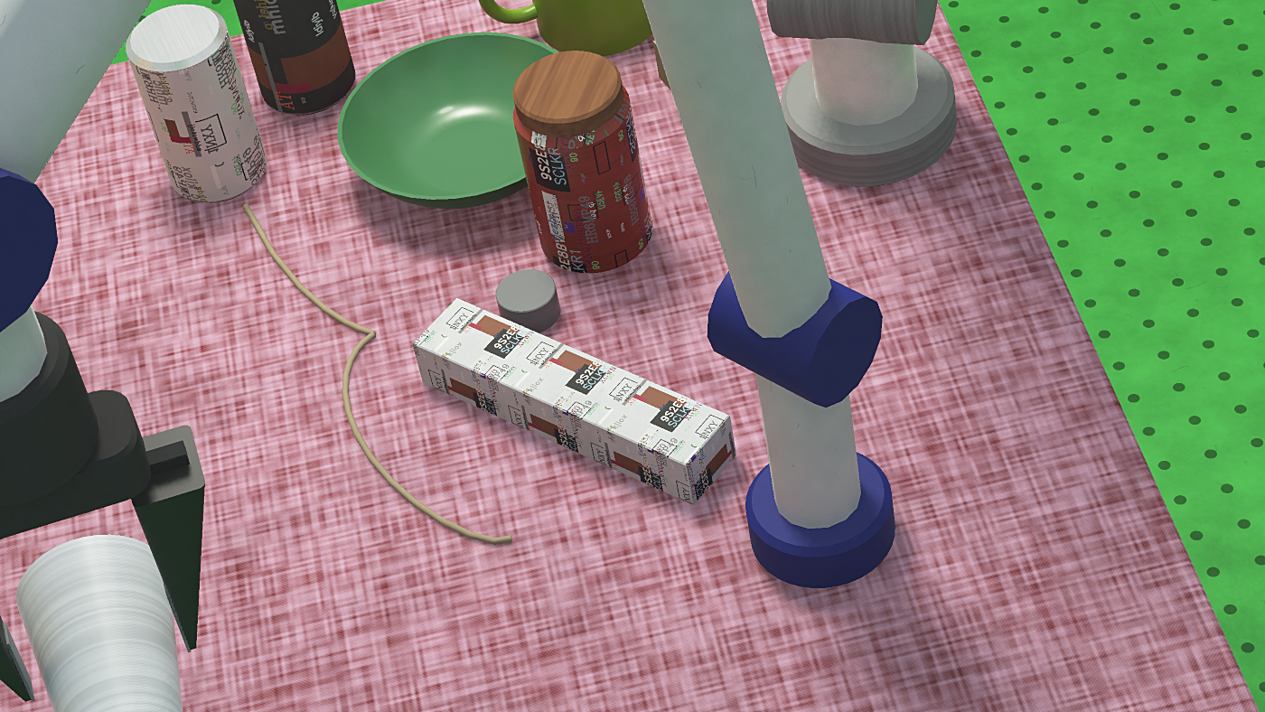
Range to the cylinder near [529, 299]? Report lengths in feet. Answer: approximately 5.7 ft
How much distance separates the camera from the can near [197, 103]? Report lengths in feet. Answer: approximately 6.0 ft
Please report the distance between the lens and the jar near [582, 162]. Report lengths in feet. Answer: approximately 5.6 ft
